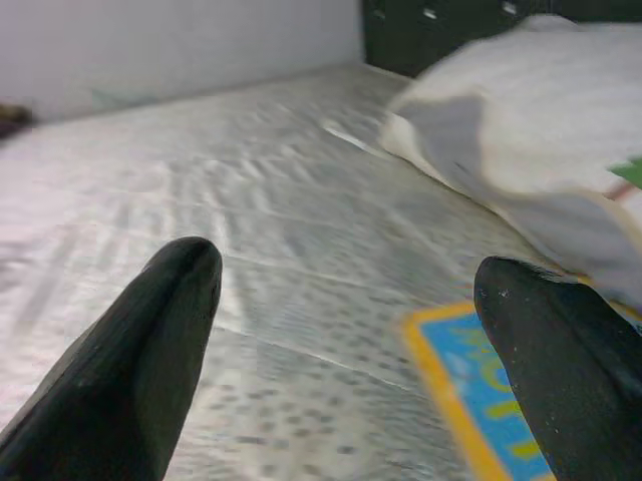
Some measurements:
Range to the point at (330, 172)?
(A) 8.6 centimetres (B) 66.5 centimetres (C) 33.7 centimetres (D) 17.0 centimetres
B
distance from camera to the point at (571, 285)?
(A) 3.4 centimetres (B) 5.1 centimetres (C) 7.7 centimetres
C
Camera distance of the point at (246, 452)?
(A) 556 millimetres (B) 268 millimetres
B
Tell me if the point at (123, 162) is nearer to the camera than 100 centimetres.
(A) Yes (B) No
A
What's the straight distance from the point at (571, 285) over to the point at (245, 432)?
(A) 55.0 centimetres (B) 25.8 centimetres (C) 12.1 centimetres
B
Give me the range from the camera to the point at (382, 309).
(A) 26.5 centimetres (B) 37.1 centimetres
B
